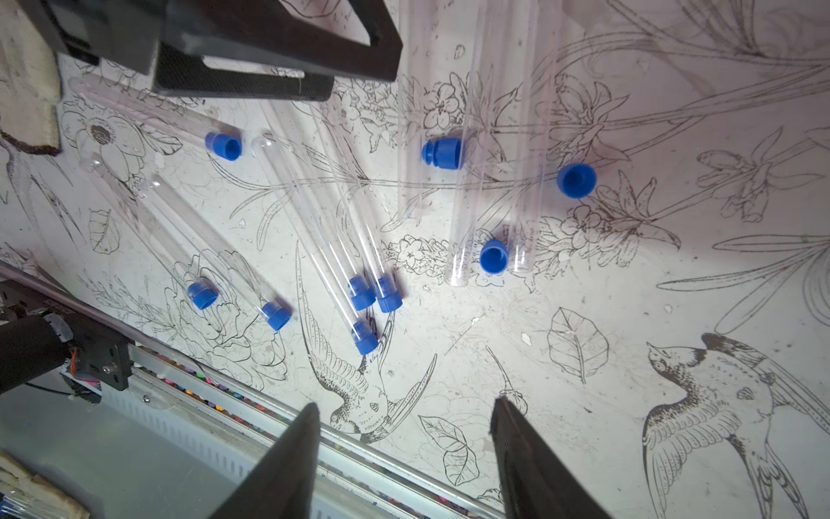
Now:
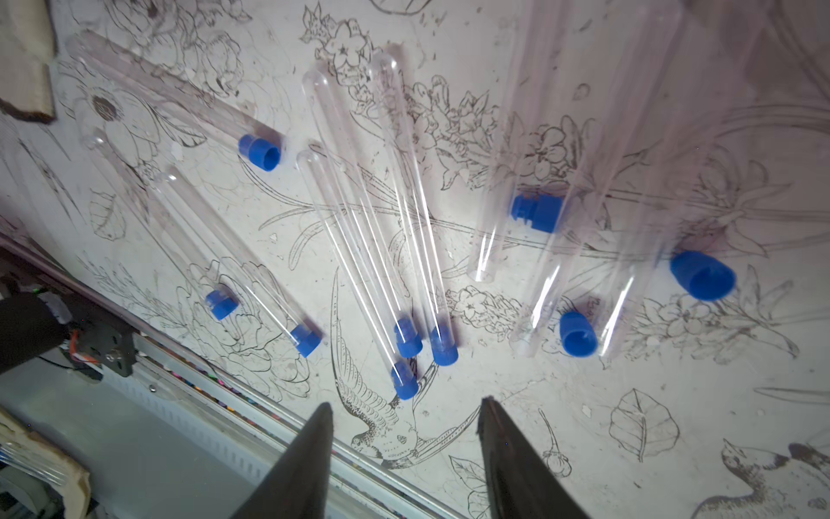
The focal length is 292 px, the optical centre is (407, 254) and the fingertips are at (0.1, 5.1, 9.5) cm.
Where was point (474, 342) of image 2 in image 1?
[420, 289]
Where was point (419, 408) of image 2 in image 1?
[384, 369]
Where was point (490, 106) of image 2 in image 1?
[396, 76]
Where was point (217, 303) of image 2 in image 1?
[198, 293]
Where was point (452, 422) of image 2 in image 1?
[415, 377]
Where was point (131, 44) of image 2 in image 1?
[120, 77]
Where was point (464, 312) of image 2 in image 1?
[406, 262]
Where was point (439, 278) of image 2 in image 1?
[381, 232]
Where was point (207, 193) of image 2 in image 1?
[185, 193]
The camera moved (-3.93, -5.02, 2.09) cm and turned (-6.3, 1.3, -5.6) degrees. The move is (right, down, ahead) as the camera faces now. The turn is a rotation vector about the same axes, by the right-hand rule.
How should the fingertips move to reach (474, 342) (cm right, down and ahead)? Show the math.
In image 1: (420, 289)
Lens distortion: small
Without the rotation = (420, 289) rotated by (6.3, -1.3, 5.6) degrees = (411, 258)
Parallax in y = 258 - 342 = -84 px
Pixels from centre = 258 - 254 = 4 px
Depth = (focal length * move down - pixels from centre * move ahead) / parallax = (292 * (-5.02) - 4 * 2.09) / (-84) = (-1465.84 - 8.36) / (-84) = -1474.2 / (-84) = 17.6 cm
Right of the camera ~ 4.0 cm
Down from the camera ~ 5.0 cm
From the fingertips = (right, down, depth) - fingertips = (4.0, 5.0, 17.6) - (0.1, 5.1, 9.5) = (3.9, -0.1, 8.1) cm
If I closed now, would that point be between the fingertips? no
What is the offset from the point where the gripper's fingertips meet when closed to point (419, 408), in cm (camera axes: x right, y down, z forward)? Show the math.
In image 1: (384, 369)
Lens distortion: small
Without the rotation = (384, 369) rotated by (6.3, -1.3, 5.6) degrees = (369, 331)
Parallax in y = 331 - 408 = -77 px
Pixels from centre = 331 - 254 = 77 px
Depth = (focal length * move down - pixels from centre * move ahead) / parallax = (292 * (-5.02) - 77 * 2.09) / (-77) = (-1465.84 - 160.93) / (-77) = -1626.77 / (-77) = 21.1 cm
Right of the camera ~ 0.8 cm
Down from the camera ~ 10.5 cm
From the fingertips = (right, down, depth) - fingertips = (0.8, 10.5, 21.1) - (0.1, 5.1, 9.5) = (0.7, 5.4, 11.6) cm
If I closed now, would that point be between the fingertips? no
